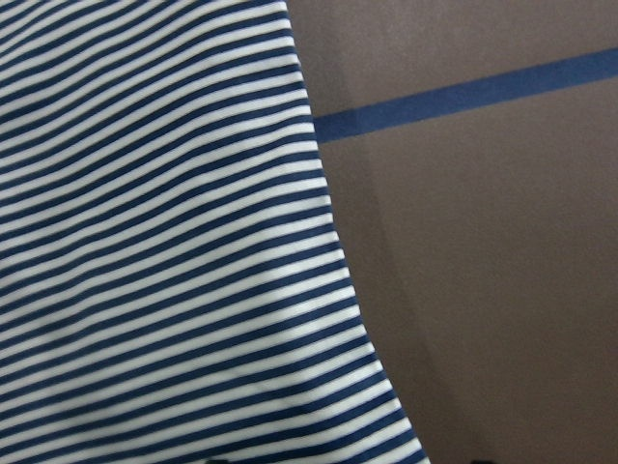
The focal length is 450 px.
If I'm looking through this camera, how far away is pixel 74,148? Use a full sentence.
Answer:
Measured from the camera, pixel 74,148 is 162mm away.
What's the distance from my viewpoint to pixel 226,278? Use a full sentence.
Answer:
Pixel 226,278 has a depth from the camera of 140mm.
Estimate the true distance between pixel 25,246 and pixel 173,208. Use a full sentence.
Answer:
The straight-line distance between pixel 25,246 and pixel 173,208 is 62mm.
